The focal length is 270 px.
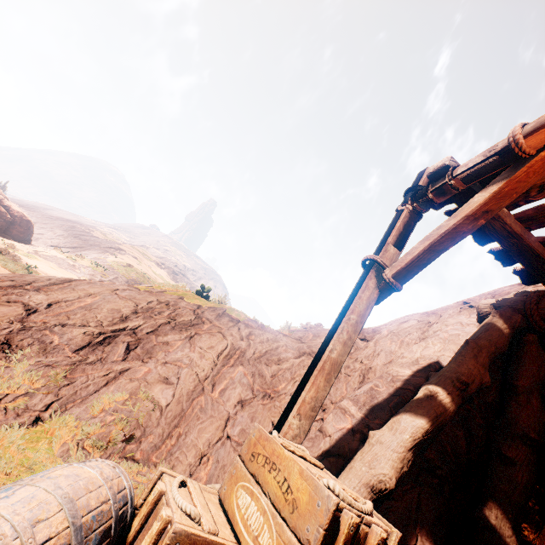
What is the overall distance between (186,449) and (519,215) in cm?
483

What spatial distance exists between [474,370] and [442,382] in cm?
43

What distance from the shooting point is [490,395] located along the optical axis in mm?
3689

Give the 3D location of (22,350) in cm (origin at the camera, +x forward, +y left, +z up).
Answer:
(328, 301, -94)

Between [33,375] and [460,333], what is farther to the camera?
[460,333]

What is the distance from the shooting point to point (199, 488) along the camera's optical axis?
2178 millimetres

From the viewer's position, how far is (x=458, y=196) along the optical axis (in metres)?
3.23

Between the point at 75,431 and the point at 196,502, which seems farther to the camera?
the point at 75,431

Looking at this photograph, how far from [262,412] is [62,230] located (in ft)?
201

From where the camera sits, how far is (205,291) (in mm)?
6977

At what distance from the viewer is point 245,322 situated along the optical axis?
5.74 m

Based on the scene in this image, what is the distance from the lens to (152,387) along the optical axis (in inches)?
142

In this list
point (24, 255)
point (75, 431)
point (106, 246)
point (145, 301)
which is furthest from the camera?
point (106, 246)

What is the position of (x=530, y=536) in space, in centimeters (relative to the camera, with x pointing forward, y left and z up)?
(362, -343, -351)

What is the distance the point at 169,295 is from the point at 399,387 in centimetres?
455

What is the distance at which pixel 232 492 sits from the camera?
2123 millimetres

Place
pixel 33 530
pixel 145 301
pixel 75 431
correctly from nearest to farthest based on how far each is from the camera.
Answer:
1. pixel 33 530
2. pixel 75 431
3. pixel 145 301

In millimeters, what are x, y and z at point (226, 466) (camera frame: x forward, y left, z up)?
(3355, 571, -2386)

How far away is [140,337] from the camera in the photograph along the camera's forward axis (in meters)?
4.18

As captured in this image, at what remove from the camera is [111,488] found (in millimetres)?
1782

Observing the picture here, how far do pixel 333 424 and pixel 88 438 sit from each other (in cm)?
275

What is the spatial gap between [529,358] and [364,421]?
2.41 metres
